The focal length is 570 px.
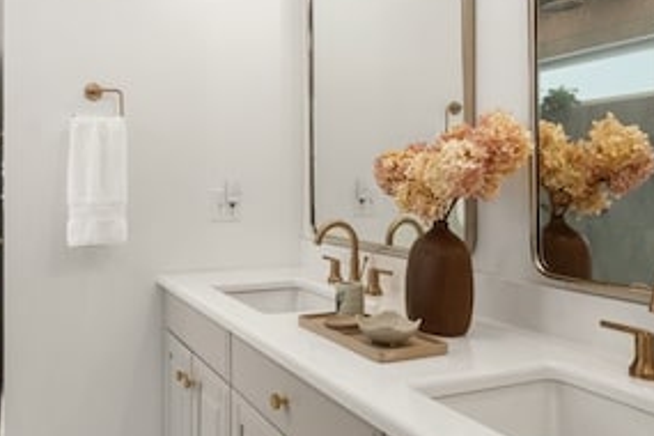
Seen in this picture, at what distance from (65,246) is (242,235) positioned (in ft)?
2.10

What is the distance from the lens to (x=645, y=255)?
48.1 inches

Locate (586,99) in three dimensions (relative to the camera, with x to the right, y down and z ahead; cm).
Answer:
(52, -25, 128)

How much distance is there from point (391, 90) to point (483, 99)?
13.6 inches

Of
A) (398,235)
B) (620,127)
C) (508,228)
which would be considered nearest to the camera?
(620,127)

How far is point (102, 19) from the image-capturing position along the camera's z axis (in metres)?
1.78

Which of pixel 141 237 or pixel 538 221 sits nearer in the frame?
pixel 538 221

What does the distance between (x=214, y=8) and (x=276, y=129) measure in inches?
19.9

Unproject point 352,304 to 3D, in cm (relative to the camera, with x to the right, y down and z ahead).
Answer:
(4, 20, 141)

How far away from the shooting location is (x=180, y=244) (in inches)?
78.5

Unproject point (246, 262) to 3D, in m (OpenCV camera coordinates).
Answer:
(-0.32, 0.16, 2.13)

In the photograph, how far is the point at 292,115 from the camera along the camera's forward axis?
2.20 m

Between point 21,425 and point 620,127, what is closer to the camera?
point 620,127

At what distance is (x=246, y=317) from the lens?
1.43 m

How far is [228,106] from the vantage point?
2058 millimetres

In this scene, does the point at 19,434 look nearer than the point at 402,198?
No

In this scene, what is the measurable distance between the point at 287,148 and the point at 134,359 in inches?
37.7

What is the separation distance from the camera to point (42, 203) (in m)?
1.73

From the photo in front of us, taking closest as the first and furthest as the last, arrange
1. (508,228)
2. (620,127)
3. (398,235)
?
(620,127) < (508,228) < (398,235)

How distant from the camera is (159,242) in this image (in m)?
1.95

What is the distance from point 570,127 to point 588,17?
9.0 inches

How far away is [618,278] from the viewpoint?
126 centimetres

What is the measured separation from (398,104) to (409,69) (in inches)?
4.2
